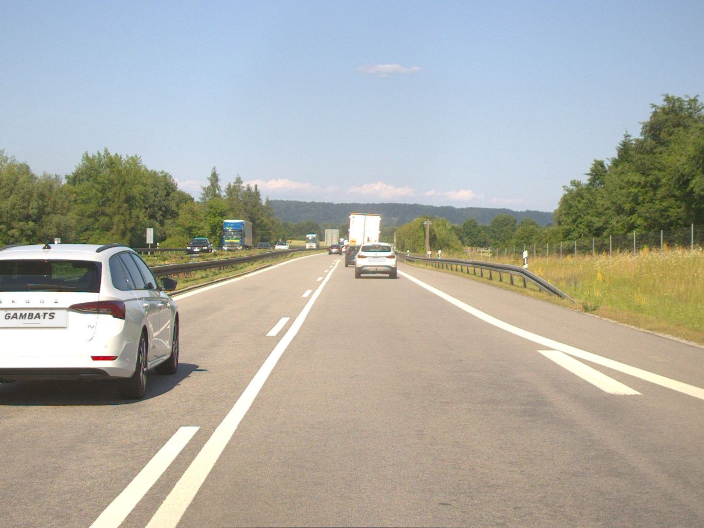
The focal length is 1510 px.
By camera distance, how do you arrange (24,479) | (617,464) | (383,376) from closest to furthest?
(24,479) < (617,464) < (383,376)

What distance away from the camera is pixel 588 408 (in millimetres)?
13938

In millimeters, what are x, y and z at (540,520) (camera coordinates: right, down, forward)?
(1030, 1391, 8238)

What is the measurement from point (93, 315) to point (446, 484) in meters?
3.57

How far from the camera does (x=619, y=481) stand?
9.60m

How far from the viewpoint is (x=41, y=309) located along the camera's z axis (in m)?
11.2

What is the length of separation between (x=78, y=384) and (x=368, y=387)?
4.87 m

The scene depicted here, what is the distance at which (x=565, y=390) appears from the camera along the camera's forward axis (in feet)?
50.9

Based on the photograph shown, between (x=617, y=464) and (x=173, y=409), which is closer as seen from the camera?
(x=617, y=464)

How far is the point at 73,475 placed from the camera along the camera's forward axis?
9.85 metres

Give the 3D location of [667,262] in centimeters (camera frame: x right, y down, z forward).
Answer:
(1085, -3, 5203)

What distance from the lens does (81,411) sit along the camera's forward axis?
13.3 m

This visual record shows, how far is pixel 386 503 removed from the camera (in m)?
8.76

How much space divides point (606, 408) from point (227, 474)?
16.6 feet

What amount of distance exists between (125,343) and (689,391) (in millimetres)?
6125

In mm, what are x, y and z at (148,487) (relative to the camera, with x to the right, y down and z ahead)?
(-1256, 1373, 9298)

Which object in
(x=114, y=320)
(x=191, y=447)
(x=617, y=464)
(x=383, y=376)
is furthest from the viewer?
(x=383, y=376)

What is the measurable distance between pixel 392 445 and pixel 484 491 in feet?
6.97

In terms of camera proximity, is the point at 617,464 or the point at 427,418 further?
the point at 427,418

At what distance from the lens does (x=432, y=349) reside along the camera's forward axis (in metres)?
21.1

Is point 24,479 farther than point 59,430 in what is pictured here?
No

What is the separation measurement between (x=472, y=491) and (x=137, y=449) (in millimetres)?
2875

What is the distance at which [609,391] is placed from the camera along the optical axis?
1547 cm
